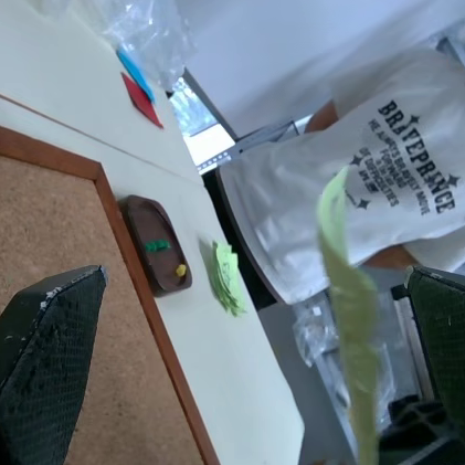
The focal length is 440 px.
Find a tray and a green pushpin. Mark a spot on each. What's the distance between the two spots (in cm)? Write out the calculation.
Tray: pixel (140, 219), depth ≈ 35.9 cm
Green pushpin: pixel (156, 246), depth ≈ 36.3 cm
Gap across the image ≈ 2.6 cm
Depth gap = 36.3 − 35.9 = 0.4 cm
Distance = √(gap across the image² + depth gap²) = √(2.6² + 0.4²) = 2.6 cm
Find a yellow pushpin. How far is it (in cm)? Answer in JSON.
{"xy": [180, 270], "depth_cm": 38.9}
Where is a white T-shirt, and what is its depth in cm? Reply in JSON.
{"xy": [393, 193], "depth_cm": 85.9}
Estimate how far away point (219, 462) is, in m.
0.308
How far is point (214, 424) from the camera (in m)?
0.355
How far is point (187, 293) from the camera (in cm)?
42.2
